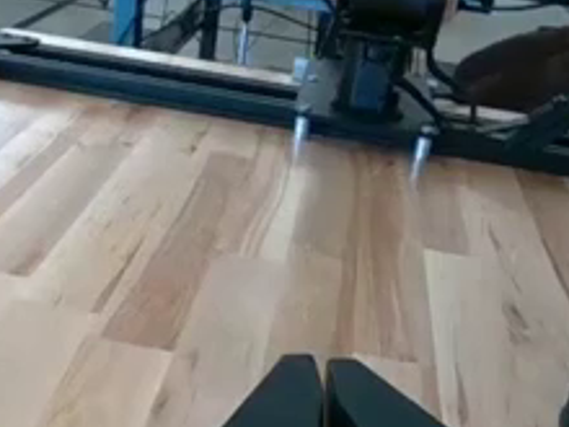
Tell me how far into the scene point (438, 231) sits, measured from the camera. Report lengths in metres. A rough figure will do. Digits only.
0.59
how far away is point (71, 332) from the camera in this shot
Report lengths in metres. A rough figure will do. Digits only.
0.41
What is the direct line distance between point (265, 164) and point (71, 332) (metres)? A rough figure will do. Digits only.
0.29
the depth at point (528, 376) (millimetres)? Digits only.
436
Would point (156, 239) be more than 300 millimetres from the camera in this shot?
yes
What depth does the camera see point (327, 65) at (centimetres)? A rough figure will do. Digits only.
81
